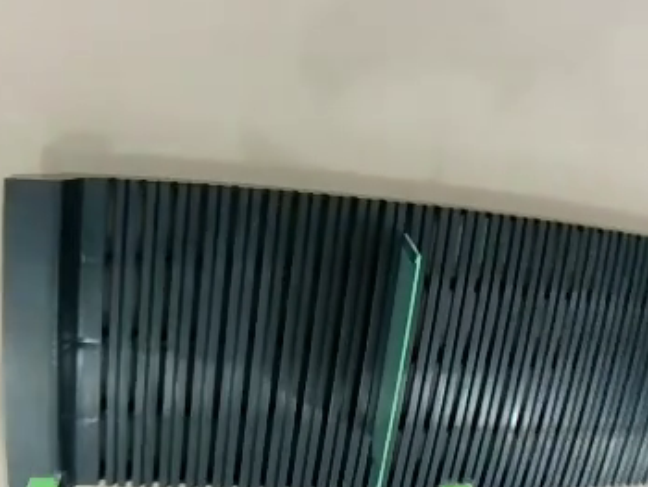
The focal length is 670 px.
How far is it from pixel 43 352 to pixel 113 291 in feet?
0.16

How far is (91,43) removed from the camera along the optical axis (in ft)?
1.08

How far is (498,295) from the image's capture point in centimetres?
38.4

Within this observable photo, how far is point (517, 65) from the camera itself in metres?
0.38

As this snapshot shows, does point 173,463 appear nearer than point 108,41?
No

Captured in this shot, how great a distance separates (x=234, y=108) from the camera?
35.3 centimetres

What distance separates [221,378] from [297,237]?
89 mm

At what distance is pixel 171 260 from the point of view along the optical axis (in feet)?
1.11

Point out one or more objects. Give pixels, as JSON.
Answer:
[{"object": "upright board", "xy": [397, 367]}]

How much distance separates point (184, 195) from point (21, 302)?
0.10 metres

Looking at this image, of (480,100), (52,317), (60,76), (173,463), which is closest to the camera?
(52,317)

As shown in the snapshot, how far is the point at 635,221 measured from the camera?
1.374 feet

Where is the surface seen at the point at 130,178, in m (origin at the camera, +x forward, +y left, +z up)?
(0.329, 0.098, 0.034)

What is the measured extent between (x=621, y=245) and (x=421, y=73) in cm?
16.5

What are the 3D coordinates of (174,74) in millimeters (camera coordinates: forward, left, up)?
(343, 78, 92)

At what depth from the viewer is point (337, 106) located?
1.197 ft

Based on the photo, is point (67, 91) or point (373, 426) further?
point (373, 426)

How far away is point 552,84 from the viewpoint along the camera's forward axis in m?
0.39
